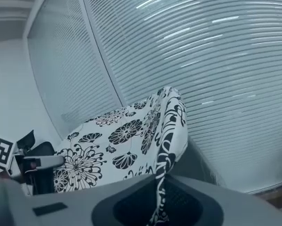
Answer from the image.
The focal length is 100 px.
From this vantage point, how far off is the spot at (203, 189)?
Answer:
2.2 inches
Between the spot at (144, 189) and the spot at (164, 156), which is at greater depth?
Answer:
the spot at (164, 156)
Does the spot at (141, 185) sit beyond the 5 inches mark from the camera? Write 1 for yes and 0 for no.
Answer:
0
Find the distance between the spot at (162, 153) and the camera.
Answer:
3.8 inches
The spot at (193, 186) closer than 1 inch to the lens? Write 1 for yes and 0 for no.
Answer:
0
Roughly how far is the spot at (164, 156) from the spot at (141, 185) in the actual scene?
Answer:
1.4 inches
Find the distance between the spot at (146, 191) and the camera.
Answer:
2.8 inches
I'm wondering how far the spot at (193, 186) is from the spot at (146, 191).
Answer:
1.5 inches
